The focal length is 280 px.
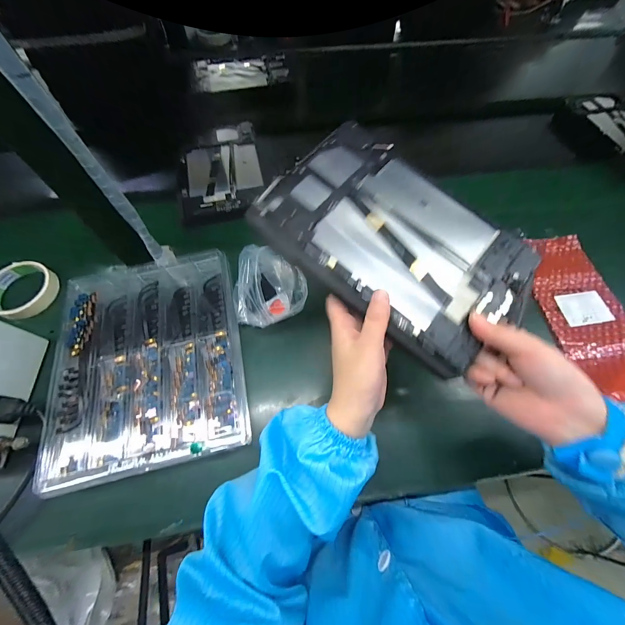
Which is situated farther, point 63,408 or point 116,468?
point 63,408

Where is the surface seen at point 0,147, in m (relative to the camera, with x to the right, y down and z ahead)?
(-1.250, -0.660, 1.124)

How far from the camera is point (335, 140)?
11.75 inches

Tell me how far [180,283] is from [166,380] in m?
0.143

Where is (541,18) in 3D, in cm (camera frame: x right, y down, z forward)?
(71.2, -91.3, 87.1)

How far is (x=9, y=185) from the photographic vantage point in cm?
111.7

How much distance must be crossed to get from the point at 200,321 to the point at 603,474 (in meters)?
0.409

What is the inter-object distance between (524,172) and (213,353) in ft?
2.814

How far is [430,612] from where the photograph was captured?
0.216 m

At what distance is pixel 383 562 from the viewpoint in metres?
0.286

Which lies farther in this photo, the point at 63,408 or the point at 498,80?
the point at 498,80

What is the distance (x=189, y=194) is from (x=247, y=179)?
106 millimetres

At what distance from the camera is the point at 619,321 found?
40.8 cm

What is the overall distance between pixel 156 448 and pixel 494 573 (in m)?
0.338

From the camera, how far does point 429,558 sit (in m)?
0.278

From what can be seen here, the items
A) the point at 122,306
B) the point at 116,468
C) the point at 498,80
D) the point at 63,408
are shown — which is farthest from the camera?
the point at 498,80

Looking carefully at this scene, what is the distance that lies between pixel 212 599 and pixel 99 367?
276 millimetres

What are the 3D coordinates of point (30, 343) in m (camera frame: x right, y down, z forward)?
(-0.423, 0.046, 0.420)

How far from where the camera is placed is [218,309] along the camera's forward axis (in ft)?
1.288

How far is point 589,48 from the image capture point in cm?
103.3

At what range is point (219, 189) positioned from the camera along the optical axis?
50.3 centimetres

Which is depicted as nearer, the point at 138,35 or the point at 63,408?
the point at 63,408

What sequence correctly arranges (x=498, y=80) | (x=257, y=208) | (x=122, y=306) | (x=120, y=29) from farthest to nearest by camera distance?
(x=498, y=80)
(x=120, y=29)
(x=122, y=306)
(x=257, y=208)
